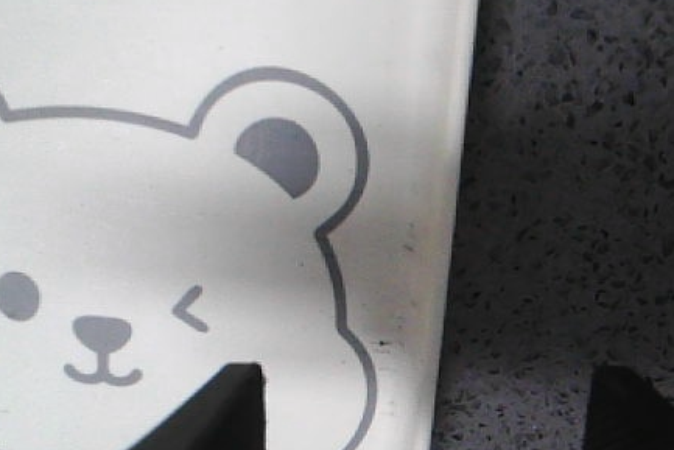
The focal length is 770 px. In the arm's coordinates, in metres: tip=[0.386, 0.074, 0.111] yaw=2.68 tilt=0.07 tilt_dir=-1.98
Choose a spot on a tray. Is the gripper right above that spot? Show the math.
Tray: at (201, 81)
Where the gripper would land: (427, 312)
Error right in the picture ≈ -0.046 m
Error up in the picture ≈ 0.046 m
Picture right, in the arm's axes = (cos(yaw), sin(yaw)) = (cos(2.68), sin(2.68)) = (-0.895, 0.445)
Picture up, in the arm's axes = (-sin(yaw), cos(yaw)) = (-0.445, -0.895)
Move = error right · picture right + error up · picture up = -0.046 · (-0.895, 0.445) + 0.046 · (-0.445, -0.895) = (0.021, -0.062) m
Target = tip + move = (0.386, 0.074) + (0.021, -0.062) = (0.407, 0.012) m
Distance to move = √(0.021² + (-0.062)²) = 0.065 m
Lined up (within 0.02 m)? 0.065 ≥ 0.02, so no
